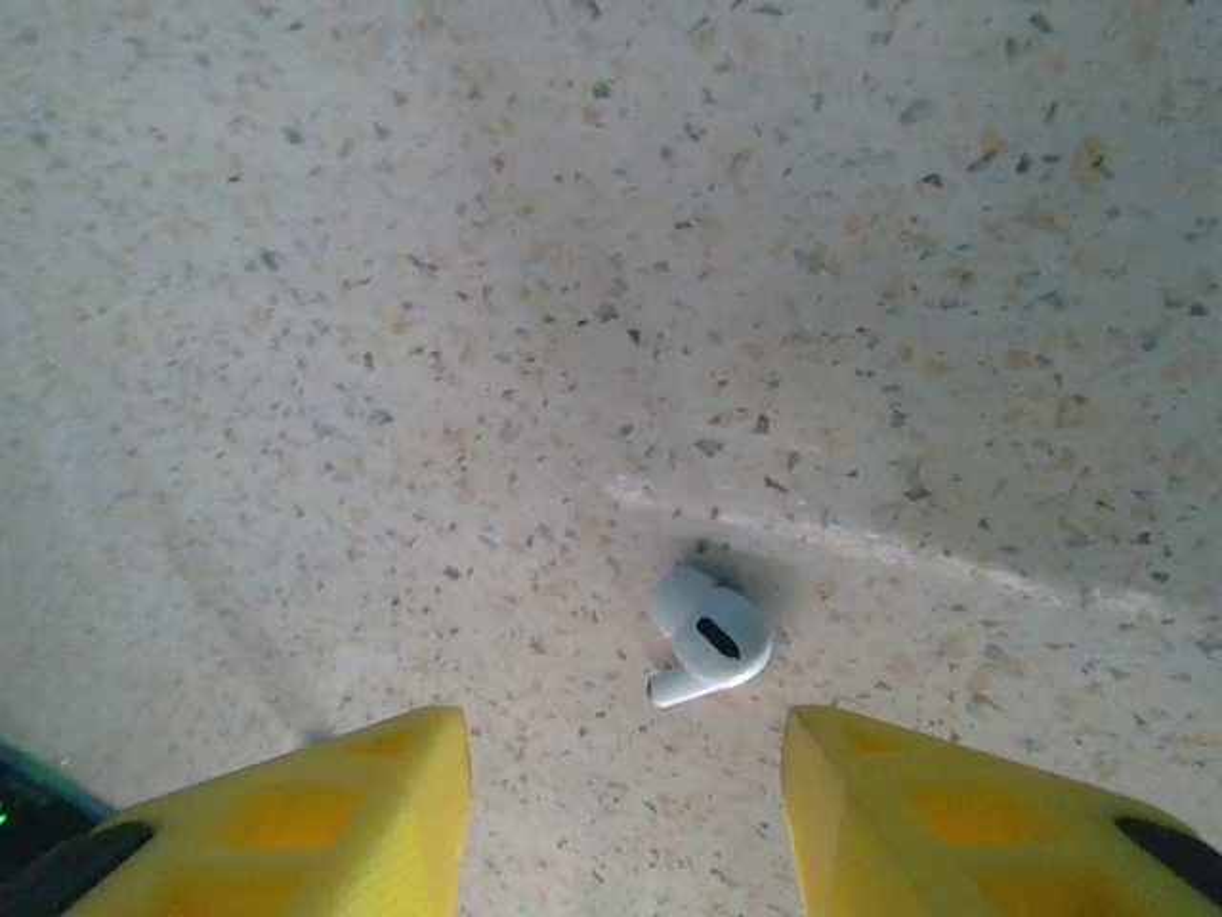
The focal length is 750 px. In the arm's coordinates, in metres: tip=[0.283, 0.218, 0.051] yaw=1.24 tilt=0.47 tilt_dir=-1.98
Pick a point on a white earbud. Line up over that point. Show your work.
White earbud: pixel (715, 629)
Where the gripper would land: (729, 588)
Offset right in the image ≈ 0.000 m
Offset up in the image ≈ -0.005 m
Image right, in the arm's axes = (cos(yaw), sin(yaw)) = (cos(1.24), sin(1.24)) = (0.325, 0.946)
Image up, in the arm's axes = (-sin(yaw), cos(yaw)) = (-0.946, 0.325)
Move = offset right × image right + offset up × image up = 0.000 × (0.325, 0.946) + (-0.005) × (-0.946, 0.325) = (0.005, -0.002) m
New position = tip + move = (0.283, 0.218) + (0.005, -0.002) = (0.288, 0.216) m
Length of the move = √(0.005² + (-0.002)²) = 0.005 m
Lined up before moving (within 0.02 m)? 0.005 < 0.02, so yes
